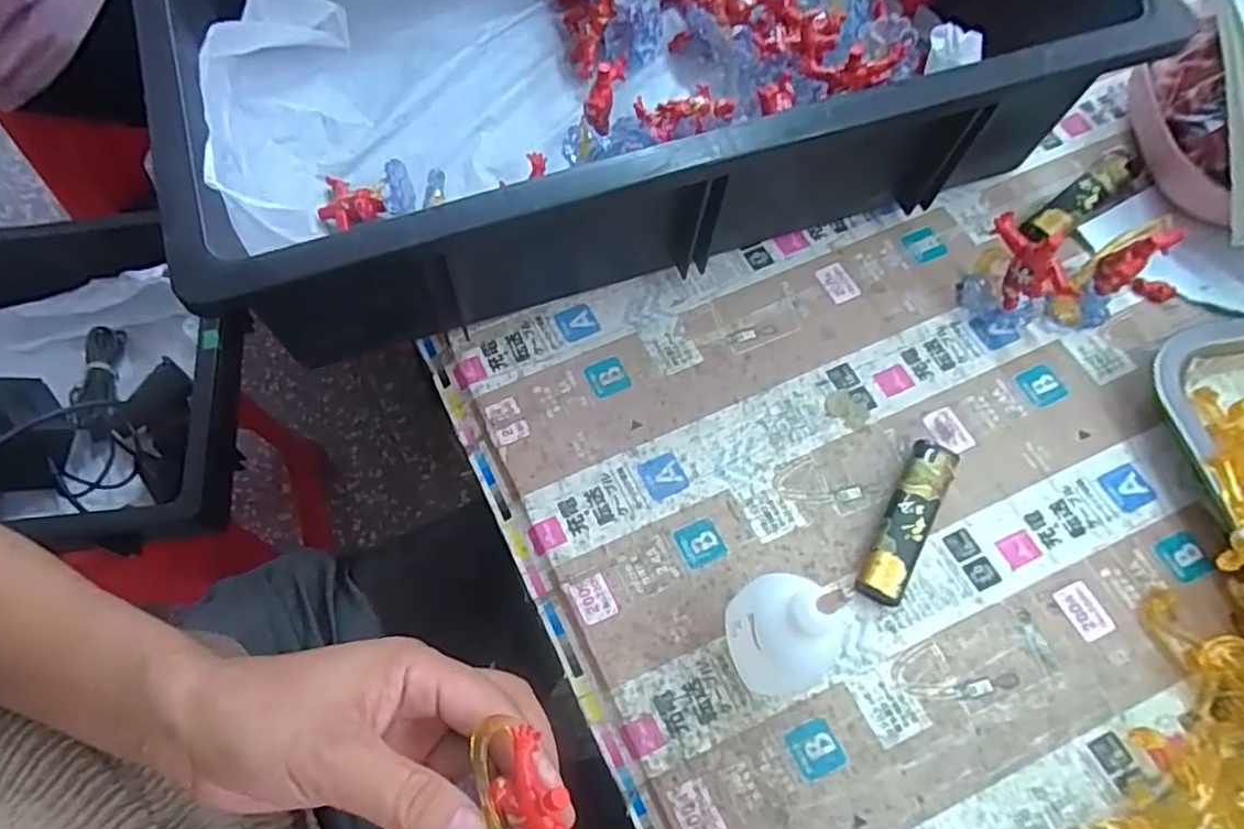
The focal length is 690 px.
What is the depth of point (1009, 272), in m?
0.327
